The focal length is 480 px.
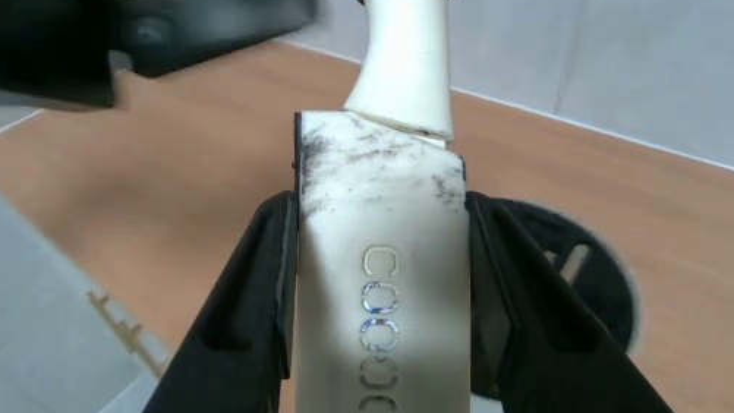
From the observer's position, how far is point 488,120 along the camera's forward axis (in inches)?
29.92

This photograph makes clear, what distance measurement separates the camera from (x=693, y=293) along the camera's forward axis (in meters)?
0.507

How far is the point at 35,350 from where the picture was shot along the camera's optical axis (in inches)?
40.08

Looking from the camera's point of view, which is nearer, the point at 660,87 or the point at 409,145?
the point at 409,145

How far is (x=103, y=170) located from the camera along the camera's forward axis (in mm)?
767

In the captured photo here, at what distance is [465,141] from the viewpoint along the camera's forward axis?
28.84 inches

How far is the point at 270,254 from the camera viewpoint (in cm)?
11.7

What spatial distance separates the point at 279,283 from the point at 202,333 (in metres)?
0.022

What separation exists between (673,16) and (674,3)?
0.014m

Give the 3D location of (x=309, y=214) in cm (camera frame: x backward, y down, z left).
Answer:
(-14.0, 0.3, 1.7)

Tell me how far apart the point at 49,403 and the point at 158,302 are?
33.07 inches

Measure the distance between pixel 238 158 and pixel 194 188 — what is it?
0.090 meters

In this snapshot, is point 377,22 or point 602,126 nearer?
point 377,22

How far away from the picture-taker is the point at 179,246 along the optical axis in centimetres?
60.9

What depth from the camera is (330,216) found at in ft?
0.457

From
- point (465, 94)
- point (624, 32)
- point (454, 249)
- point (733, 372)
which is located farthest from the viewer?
point (465, 94)

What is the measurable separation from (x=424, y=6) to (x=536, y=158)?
57.8cm

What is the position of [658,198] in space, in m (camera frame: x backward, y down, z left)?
(-0.619, -0.010, -0.370)

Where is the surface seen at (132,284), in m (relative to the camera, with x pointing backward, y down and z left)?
(-0.561, 0.095, 0.284)

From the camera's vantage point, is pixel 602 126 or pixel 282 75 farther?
pixel 282 75

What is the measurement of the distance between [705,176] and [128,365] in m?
1.305

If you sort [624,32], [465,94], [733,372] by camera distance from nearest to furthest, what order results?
[733,372]
[624,32]
[465,94]

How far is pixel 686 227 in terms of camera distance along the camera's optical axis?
0.575 metres
